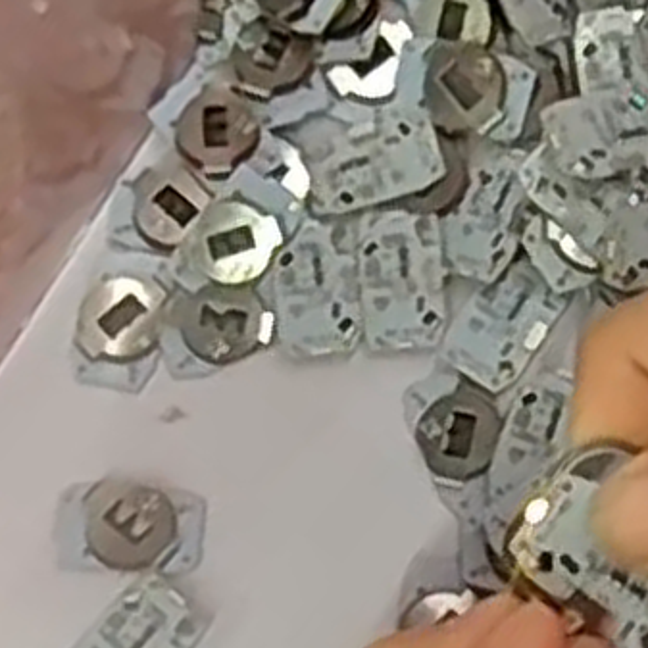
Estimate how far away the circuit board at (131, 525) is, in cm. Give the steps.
Edge pixels: (55, 520), (205, 529)
True size ≈ 3.1 cm
Apparent size = √((205 − 55)² + (529 − 520)²) = 150 px
Focal length ≈ 1460 px
Distance from the camera = focal length × true size / apparent size = 1460 × 3.1 / 150 = 30.2 cm
